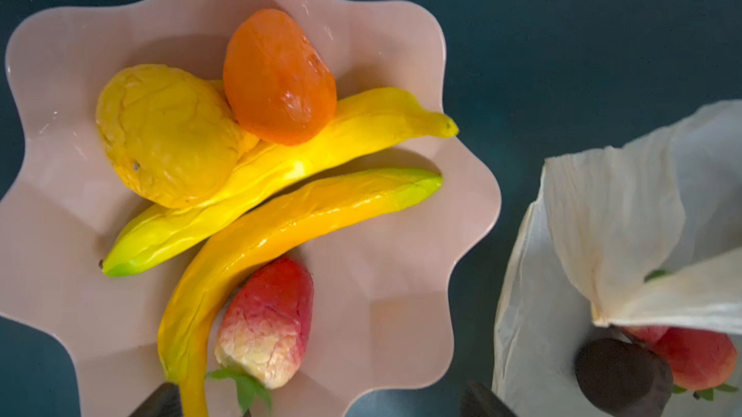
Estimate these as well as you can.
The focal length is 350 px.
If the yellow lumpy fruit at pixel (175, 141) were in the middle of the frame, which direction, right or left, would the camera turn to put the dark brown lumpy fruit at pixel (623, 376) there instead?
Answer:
right
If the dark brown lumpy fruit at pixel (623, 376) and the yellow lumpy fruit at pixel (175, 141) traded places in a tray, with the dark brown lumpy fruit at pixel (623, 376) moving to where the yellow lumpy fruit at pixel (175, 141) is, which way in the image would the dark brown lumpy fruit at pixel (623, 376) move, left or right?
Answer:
left
